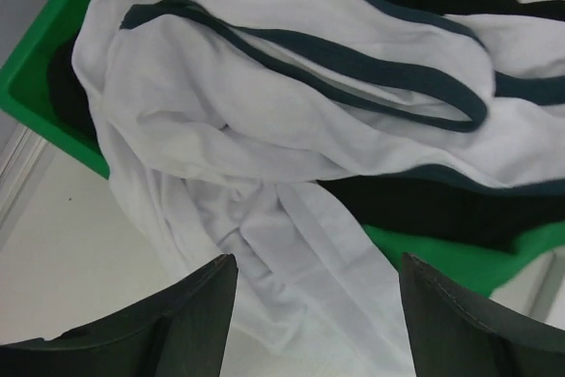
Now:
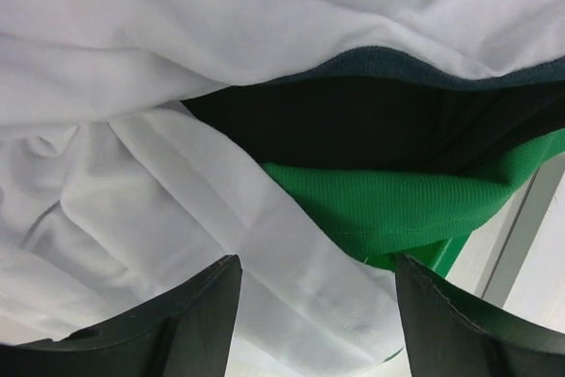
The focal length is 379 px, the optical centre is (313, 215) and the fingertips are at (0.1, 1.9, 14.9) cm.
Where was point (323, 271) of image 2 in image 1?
[392, 295]
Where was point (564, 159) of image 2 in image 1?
out of view
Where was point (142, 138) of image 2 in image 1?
[292, 199]
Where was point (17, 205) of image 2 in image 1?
[223, 224]
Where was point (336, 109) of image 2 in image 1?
[411, 197]
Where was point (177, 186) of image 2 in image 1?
[306, 230]
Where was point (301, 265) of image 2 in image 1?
[379, 289]
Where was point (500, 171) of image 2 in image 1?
[512, 247]
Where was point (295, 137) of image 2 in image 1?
[385, 210]
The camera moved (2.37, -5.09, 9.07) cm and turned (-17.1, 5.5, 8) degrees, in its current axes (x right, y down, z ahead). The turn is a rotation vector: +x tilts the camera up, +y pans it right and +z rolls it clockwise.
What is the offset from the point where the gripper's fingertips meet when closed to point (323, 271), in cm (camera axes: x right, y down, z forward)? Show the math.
Match in image 1: (392, 295)
Lens distortion: small
Without the rotation = (392, 295) rotated by (17.1, -5.5, -8) degrees = (356, 172)
Parallax in y = 172 - 271 = -99 px
Pixels from centre = 172 - 215 = -43 px
Depth = (focal length · move down - pixels from centre · move ahead) / parallax = (379 · (-5.09) - (-43) · 9.07) / (-99) = (-1929.11 - (-390.01)) / (-99) = -1539.1 / (-99) = 15.5 cm
Right of the camera = (x - centre x) · depth / focal length = (323 - 313) · 15.5 / 379 = 0.4 cm
Down from the camera = (y - centre y) · depth / focal length = (271 - 215) · 15.5 / 379 = 2.3 cm
Offset = (right, down, depth) - fingertips = (0.4, 2.3, 15.5) - (0.1, 1.9, 14.9) = (0.3, 0.4, 0.6) cm
Would the fingertips close on that exact spot? yes
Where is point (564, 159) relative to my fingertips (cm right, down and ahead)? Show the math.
Match in image 1: out of view, so can't triangulate
Depth by eye ≈ 22.2 cm
Right of the camera ≈ 14.9 cm
Down from the camera ≈ -3.3 cm
Offset = (right, down, depth) - fingertips = (14.9, -3.3, 22.2) - (0.1, 1.9, 14.9) = (14.8, -5.2, 7.3) cm
Would the fingertips close on that exact spot? no
